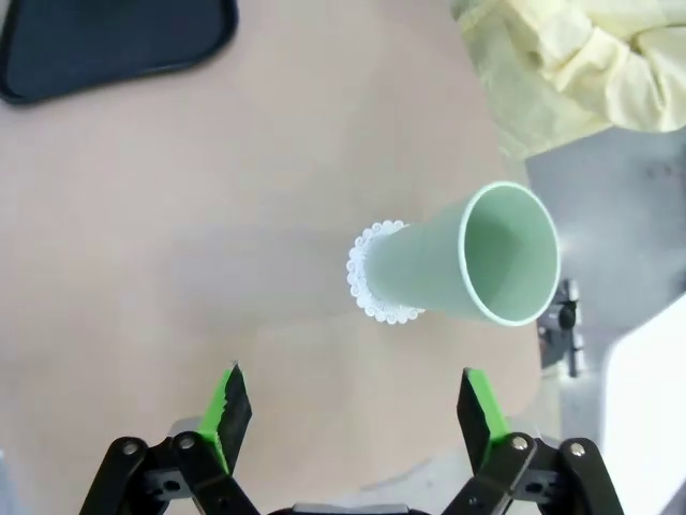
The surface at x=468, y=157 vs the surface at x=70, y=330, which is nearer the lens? the surface at x=70, y=330
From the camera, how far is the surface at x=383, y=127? around 0.371 metres
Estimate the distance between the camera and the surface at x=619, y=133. around 1.995 metres
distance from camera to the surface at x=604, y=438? around 0.497 metres
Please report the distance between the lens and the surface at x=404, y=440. around 0.362 metres
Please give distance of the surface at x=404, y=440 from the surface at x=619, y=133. around 2.622 metres
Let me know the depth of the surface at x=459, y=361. around 0.387 metres
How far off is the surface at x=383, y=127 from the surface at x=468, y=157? around 0.107 metres
